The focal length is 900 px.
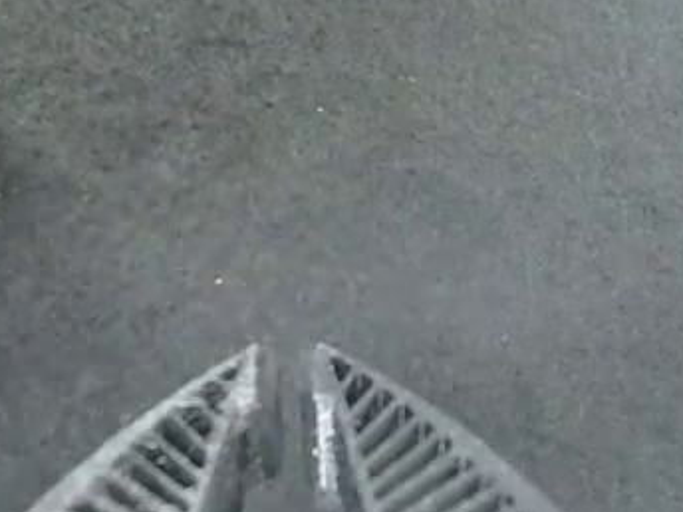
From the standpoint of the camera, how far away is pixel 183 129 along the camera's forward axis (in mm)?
178

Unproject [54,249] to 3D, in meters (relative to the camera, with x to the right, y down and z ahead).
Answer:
(-0.052, -0.001, 0.163)

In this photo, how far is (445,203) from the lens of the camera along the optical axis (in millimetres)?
190

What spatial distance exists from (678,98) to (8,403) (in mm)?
165

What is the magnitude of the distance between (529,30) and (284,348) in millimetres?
98

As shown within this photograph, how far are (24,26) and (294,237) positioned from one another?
0.216 feet

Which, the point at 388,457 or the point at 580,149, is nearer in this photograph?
the point at 388,457

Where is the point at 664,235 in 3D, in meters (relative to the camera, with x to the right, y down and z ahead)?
(0.073, -0.005, 0.204)

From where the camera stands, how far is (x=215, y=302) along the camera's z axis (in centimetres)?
16.9

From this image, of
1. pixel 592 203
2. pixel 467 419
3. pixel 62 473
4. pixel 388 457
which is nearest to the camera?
pixel 388 457

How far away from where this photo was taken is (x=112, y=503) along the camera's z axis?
0.101 metres

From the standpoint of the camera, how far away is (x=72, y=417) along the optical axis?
0.510 ft

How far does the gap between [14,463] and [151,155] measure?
0.202ft

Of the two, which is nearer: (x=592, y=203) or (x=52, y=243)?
(x=52, y=243)

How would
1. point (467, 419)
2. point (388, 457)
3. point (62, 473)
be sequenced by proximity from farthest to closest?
1. point (467, 419)
2. point (62, 473)
3. point (388, 457)

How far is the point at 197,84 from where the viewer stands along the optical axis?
182 millimetres

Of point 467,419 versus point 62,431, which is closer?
point 62,431

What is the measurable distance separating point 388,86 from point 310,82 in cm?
1.7

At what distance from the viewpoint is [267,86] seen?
0.612ft

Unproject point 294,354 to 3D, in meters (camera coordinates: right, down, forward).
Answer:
(-0.009, 0.019, 0.170)

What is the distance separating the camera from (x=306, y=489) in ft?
0.532

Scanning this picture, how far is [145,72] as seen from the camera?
179 mm

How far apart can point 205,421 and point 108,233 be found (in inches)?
2.43
